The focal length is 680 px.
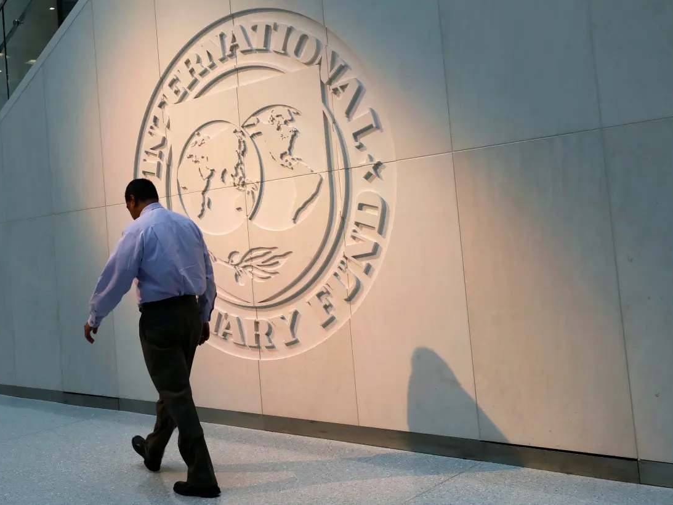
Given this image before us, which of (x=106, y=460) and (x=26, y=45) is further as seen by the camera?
(x=26, y=45)

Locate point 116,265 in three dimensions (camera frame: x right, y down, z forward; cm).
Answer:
(-106, 6, 331)

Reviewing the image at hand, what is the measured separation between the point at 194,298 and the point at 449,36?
1.83 metres

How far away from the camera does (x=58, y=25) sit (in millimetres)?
5994

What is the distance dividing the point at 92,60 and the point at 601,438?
15.4 ft

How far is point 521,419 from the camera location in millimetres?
3255

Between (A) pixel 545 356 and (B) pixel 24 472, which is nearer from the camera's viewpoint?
(A) pixel 545 356

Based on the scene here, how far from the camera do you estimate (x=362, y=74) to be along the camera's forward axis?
3.80m

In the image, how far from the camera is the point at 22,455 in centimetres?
432

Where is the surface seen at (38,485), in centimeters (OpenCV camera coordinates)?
(-158, 124, 367)

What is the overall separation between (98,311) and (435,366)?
1.72 meters

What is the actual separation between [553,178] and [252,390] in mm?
2434

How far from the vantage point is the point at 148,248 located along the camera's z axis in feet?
10.9

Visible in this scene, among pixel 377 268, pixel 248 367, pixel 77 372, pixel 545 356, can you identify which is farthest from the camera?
pixel 77 372

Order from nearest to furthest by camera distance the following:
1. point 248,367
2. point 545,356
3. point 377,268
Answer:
point 545,356 < point 377,268 < point 248,367

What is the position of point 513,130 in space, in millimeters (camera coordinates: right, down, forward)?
(840, -579, 3217)

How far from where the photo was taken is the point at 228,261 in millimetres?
4591

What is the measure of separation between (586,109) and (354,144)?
1.34 metres

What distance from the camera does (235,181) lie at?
14.8 feet

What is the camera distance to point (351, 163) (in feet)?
12.8

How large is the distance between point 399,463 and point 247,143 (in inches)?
87.0

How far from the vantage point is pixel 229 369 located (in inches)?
183

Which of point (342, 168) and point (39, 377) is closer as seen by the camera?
point (342, 168)
